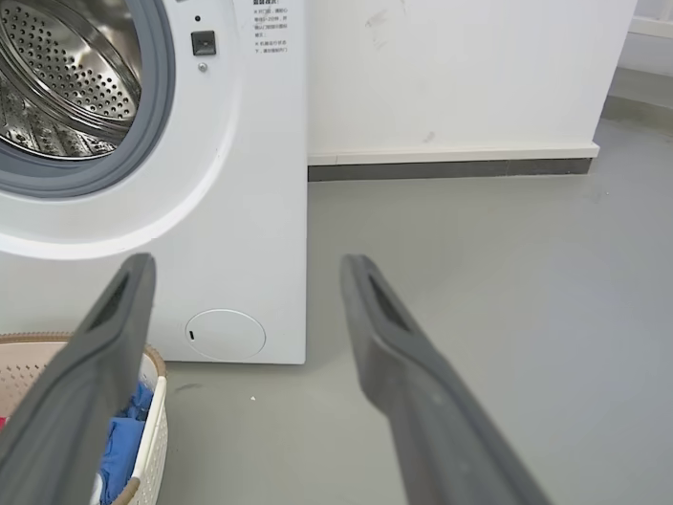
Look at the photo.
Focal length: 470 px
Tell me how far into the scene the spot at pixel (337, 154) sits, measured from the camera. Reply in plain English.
The camera is 44.2 in from the spot at pixel (337, 154).
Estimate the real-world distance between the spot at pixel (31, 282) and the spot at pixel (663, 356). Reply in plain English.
Just about 36.2 in.
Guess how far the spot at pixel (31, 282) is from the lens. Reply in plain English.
About 22.3 in.
